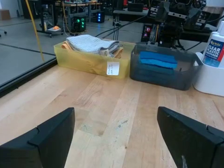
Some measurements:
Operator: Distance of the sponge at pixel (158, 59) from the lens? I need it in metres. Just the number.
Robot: 0.446
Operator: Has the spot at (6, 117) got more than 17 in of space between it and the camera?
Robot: No
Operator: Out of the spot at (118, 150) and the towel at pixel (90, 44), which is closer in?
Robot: spot at (118, 150)
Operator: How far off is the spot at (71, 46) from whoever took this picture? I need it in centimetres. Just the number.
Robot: 52.0
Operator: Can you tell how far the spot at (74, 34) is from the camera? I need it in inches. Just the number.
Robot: 180.4
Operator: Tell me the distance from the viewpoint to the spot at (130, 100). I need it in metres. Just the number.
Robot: 0.381
